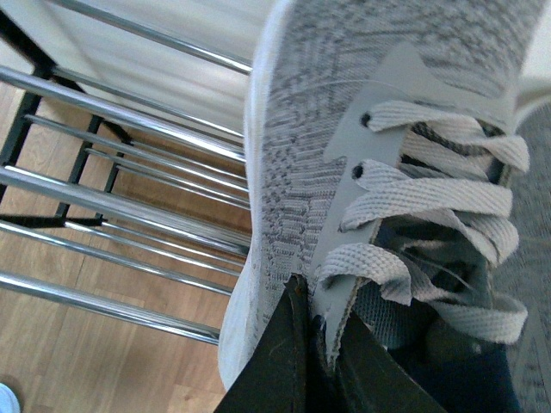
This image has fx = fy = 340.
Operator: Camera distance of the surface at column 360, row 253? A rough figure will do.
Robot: About 7 cm.
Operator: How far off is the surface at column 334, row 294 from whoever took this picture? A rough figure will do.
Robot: It's 7 cm away.
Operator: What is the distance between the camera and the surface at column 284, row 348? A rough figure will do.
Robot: Around 7 cm.
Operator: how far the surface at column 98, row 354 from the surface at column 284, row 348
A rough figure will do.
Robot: About 79 cm apart.
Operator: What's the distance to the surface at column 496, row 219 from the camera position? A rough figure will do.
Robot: Its depth is about 8 cm.
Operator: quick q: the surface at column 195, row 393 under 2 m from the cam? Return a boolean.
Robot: True
